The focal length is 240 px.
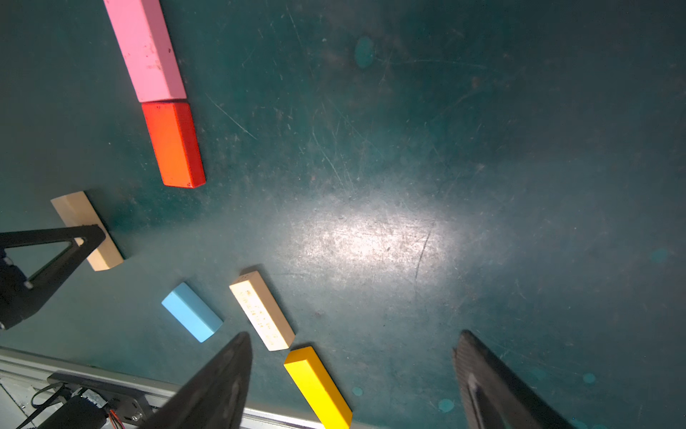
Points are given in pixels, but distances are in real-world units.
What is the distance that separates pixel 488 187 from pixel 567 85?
62 millimetres

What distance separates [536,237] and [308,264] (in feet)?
0.553

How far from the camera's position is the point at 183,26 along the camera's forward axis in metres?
0.165

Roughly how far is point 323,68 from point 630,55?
0.161 m

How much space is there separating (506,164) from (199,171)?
0.224 metres

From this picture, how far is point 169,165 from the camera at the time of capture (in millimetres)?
189

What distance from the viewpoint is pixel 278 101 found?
16.7 centimetres

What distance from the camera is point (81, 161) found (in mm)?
231

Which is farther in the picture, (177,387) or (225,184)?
(177,387)

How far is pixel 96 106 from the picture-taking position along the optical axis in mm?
205

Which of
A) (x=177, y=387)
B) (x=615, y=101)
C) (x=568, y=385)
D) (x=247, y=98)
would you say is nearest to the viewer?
(x=615, y=101)

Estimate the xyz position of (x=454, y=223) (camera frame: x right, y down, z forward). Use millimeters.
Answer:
(76, 8, 168)

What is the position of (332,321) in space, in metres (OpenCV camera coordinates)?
(-0.012, 0.096, 0.226)

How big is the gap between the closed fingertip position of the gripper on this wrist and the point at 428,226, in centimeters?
10.6

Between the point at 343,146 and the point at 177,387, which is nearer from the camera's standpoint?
the point at 343,146

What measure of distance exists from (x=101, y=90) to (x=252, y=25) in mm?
150

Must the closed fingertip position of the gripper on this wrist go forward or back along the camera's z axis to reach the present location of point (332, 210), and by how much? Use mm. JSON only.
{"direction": "forward", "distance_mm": 91}

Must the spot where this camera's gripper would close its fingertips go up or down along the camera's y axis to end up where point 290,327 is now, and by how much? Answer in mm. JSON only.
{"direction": "down", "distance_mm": 58}

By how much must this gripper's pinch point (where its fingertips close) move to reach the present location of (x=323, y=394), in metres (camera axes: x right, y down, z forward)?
(-0.023, 0.120, 0.145)

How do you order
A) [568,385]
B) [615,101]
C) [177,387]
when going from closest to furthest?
[615,101], [568,385], [177,387]

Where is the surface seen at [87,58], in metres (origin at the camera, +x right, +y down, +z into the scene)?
(-0.206, -0.113, 0.191)

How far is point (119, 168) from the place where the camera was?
8.74 inches

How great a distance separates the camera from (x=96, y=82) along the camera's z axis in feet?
0.646

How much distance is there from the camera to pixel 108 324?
0.318m

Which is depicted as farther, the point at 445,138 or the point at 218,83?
the point at 218,83

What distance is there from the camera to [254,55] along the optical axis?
16.0 centimetres

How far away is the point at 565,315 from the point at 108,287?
1.513 feet
